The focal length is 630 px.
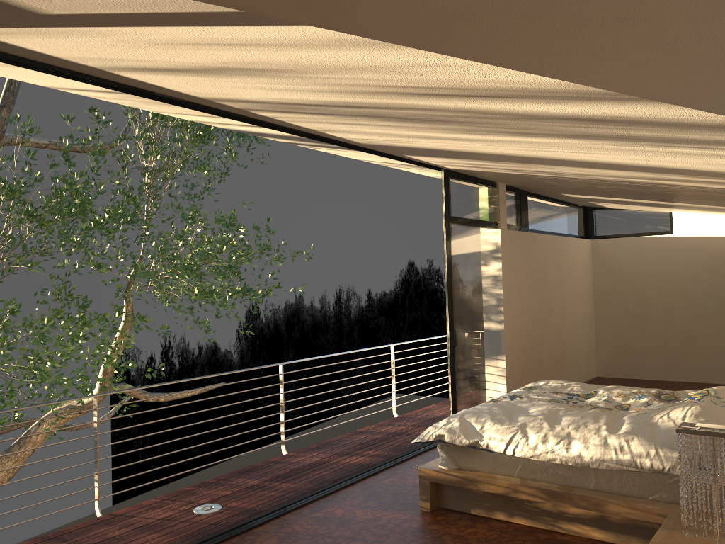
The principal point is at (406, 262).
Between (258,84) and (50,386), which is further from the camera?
(50,386)

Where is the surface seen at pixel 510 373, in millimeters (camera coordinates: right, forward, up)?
(1105, 6669, -1183)

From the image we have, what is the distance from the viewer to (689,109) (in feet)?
8.22

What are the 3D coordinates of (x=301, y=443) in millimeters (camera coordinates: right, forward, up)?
(-5726, 34050, -9852)

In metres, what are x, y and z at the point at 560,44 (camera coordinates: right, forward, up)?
(0.49, 1.99, 0.69)

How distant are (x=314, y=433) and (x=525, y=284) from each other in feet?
102

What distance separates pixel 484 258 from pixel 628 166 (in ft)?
7.35

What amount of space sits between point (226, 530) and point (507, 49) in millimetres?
3132

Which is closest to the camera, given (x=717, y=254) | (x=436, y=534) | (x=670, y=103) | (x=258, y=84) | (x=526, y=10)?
(x=526, y=10)

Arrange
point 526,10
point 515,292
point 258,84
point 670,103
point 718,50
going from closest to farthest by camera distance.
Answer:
point 526,10
point 718,50
point 670,103
point 258,84
point 515,292

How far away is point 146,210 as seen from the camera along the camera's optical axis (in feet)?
26.2

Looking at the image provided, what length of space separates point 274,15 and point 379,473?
146 inches

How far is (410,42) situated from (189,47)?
2.90 ft

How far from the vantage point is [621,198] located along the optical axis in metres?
7.16

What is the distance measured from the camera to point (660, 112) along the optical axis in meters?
2.62

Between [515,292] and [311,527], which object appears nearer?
[311,527]

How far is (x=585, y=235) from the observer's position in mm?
9126

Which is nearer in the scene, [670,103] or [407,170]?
[670,103]

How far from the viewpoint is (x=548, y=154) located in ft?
13.8

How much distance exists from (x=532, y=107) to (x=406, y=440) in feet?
12.3

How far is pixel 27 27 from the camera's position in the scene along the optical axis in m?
2.26

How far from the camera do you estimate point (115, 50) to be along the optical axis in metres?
2.48

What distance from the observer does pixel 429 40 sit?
6.52 feet
